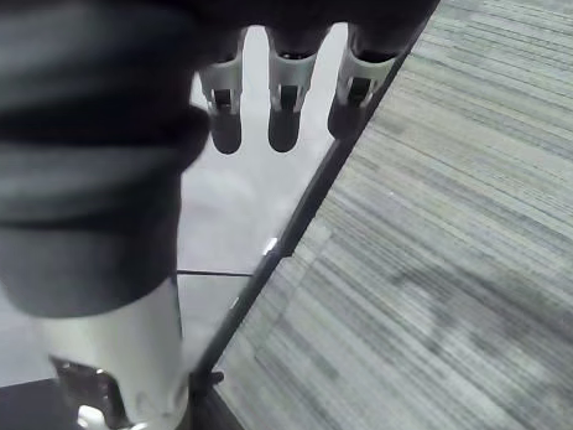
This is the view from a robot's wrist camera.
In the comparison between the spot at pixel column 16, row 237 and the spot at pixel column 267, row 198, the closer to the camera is the spot at pixel column 16, row 237.
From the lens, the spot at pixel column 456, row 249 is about 633 millimetres away.
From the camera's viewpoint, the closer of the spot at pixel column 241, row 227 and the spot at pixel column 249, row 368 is the spot at pixel column 241, row 227.
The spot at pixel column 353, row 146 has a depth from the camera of 757 millimetres.
